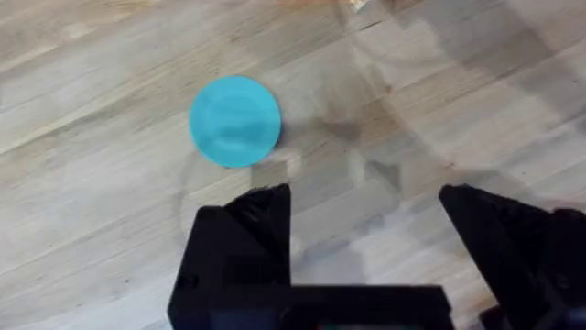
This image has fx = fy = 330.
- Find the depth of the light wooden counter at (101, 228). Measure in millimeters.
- 424 millimeters.
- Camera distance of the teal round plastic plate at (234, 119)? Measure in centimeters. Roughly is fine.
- 42 centimeters.
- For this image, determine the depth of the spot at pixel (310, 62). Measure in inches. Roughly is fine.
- 17 inches.
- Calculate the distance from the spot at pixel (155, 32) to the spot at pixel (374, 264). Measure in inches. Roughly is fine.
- 16 inches.
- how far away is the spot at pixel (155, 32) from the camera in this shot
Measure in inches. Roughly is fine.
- 17 inches.
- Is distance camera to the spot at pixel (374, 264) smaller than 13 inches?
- No.
